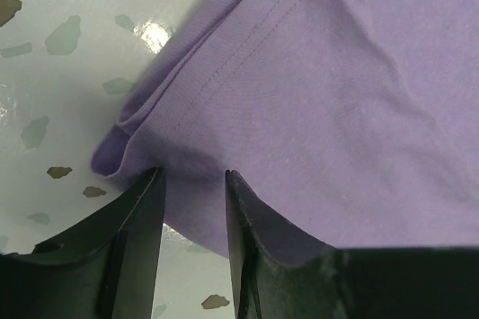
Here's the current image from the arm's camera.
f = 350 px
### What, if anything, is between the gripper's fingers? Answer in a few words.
Part of the purple fabric

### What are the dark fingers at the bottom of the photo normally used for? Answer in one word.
Gripping

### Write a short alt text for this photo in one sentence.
A dark two-fingered gripper is positioned over purple cloth on a pale speckled surface.

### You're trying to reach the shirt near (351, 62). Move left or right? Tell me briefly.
Right for the shirt near (351, 62).

